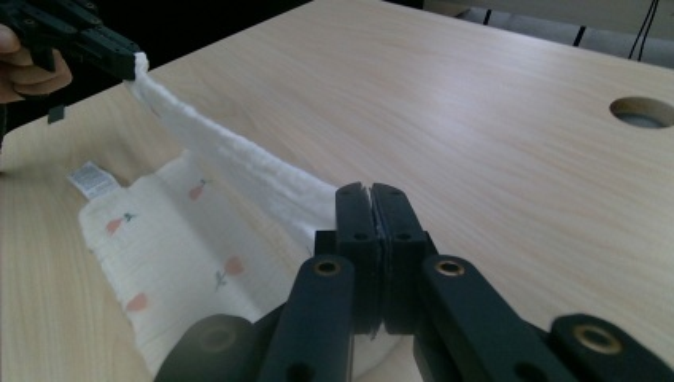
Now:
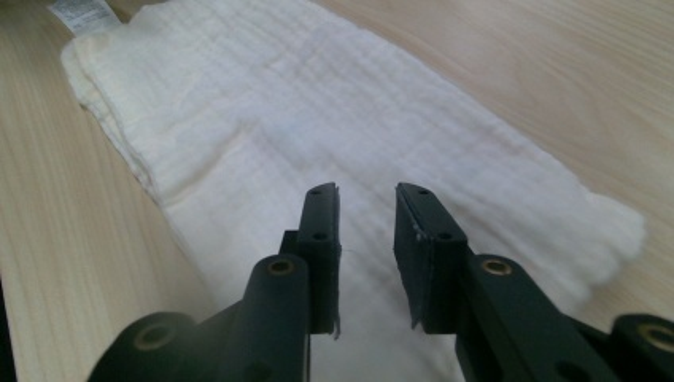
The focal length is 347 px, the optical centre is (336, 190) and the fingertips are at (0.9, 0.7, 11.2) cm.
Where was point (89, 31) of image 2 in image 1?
[100, 196]
